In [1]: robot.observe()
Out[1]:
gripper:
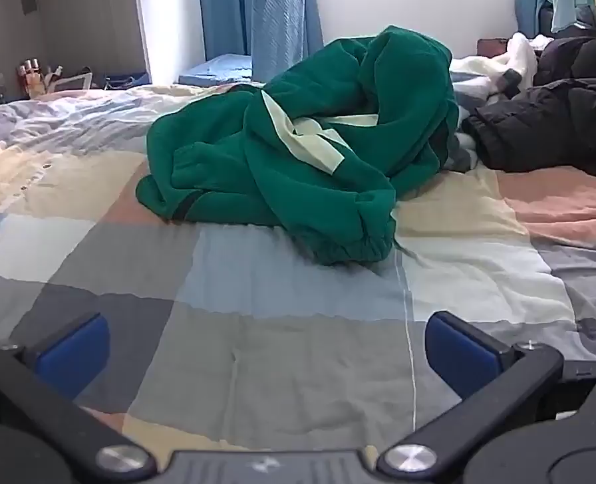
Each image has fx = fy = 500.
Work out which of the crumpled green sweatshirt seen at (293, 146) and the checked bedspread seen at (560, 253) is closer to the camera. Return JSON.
{"estimate": "checked bedspread"}

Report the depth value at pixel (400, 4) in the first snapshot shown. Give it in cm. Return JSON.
{"estimate_cm": 226.7}

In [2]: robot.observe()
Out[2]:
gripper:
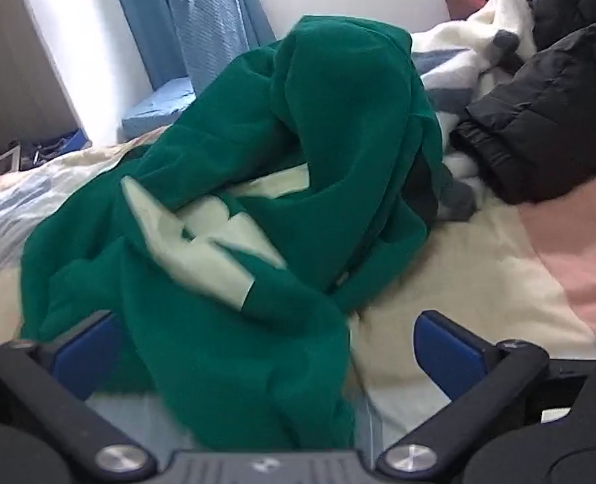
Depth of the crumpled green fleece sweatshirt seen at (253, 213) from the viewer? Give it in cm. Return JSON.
{"estimate_cm": 41.7}

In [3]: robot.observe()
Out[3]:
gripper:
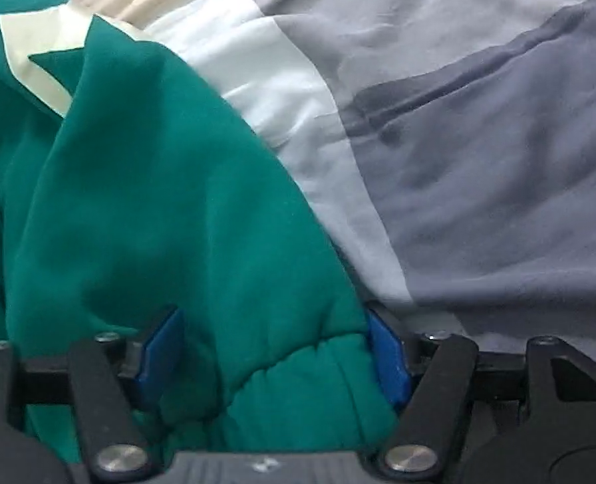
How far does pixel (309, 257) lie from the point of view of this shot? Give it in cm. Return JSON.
{"estimate_cm": 12.8}

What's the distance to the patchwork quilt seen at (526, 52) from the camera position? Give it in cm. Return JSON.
{"estimate_cm": 15.6}

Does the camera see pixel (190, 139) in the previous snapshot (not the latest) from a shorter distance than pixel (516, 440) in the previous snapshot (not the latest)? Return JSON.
{"estimate": false}

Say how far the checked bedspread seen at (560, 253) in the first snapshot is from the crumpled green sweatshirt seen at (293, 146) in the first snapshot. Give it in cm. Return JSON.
{"estimate_cm": 36.0}

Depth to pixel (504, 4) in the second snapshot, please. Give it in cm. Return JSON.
{"estimate_cm": 58.9}

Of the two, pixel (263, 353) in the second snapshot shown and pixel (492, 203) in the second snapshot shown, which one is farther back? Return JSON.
{"estimate": "pixel (492, 203) in the second snapshot shown"}

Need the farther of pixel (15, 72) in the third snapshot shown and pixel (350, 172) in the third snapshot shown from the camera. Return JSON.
{"estimate": "pixel (15, 72) in the third snapshot shown"}

